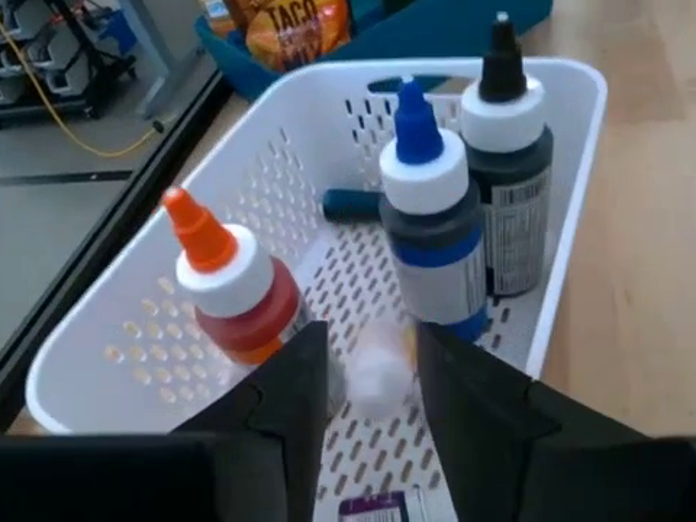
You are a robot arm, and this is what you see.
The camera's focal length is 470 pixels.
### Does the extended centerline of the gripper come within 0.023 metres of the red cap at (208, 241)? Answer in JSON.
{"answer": false}

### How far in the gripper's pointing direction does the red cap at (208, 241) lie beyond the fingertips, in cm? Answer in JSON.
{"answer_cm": 2.9}

